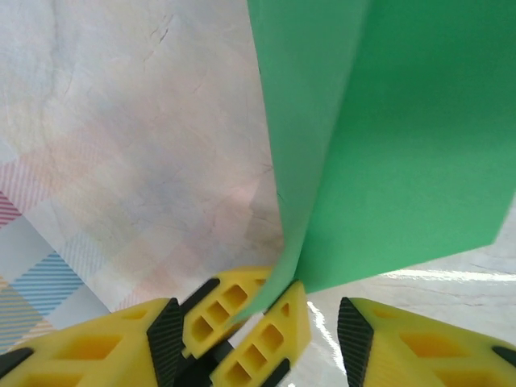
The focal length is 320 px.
Which way should you move, and how far in each direction, so you point directly at the green paper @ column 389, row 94?
4.5 cm to the right, then 5.6 cm up.
Would the green paper remain out ahead of the end effector after it moves 10 cm forward?
No.
